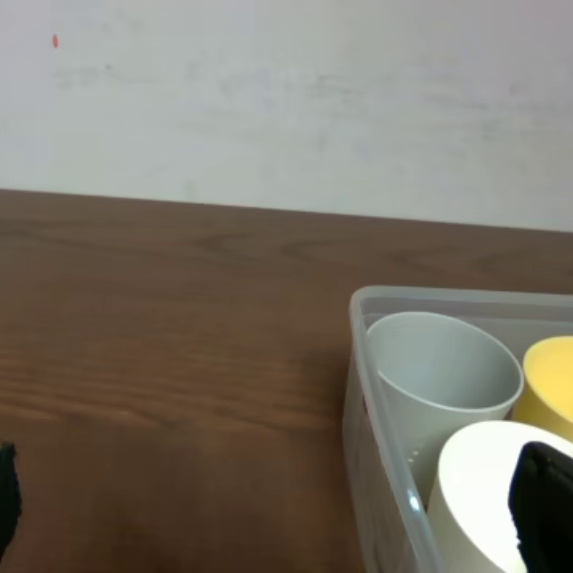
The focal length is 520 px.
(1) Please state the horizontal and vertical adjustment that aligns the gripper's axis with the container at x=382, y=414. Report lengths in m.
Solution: right by 0.051 metres, then down by 0.065 metres
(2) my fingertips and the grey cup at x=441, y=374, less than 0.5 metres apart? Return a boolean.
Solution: true
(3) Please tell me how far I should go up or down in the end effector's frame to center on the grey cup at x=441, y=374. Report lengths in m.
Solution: down by 0.101 metres
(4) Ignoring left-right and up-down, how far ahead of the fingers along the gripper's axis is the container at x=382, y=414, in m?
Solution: roughly 0.095 metres
